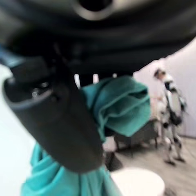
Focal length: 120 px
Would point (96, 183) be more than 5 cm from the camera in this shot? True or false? True.
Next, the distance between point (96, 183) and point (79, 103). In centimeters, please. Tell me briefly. Straight line: 7.5 cm.
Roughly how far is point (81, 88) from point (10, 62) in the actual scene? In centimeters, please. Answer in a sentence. It comes to 3.8 cm.
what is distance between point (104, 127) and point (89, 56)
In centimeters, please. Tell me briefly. Around 4.6 cm, point to point.
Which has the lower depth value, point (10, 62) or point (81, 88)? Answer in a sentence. It's point (10, 62).
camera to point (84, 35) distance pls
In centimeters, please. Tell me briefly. 5.3 cm or so.
